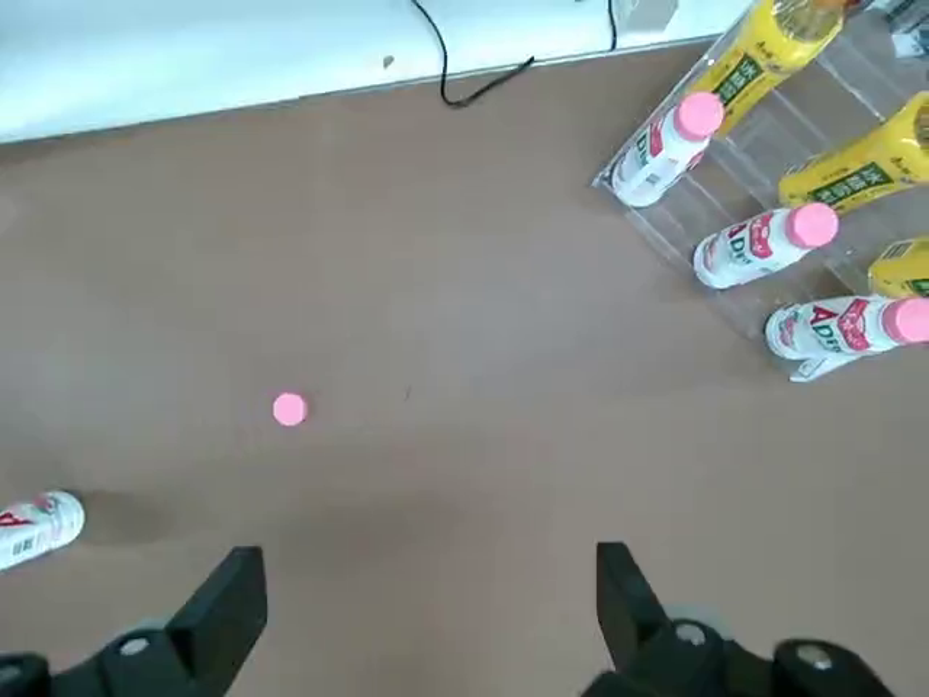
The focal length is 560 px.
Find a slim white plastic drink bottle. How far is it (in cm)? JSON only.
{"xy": [47, 523], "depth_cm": 62.1}
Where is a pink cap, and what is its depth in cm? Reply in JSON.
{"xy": [701, 112], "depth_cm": 49.4}
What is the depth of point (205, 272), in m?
0.687
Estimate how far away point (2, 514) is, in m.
0.601
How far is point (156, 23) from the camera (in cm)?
67.9
